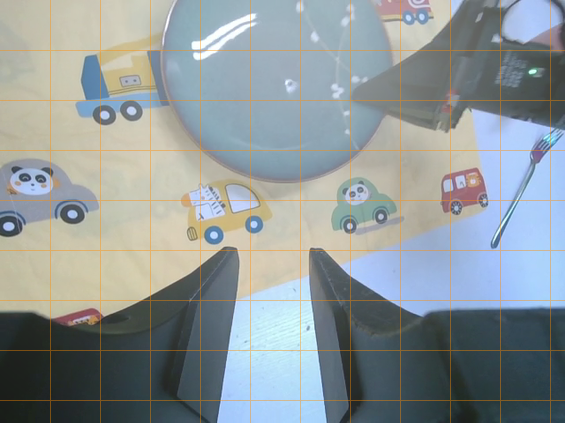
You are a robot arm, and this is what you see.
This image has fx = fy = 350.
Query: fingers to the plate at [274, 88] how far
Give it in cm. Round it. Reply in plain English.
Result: The Euclidean distance from the gripper fingertips to the plate at [274, 88] is 24 cm.
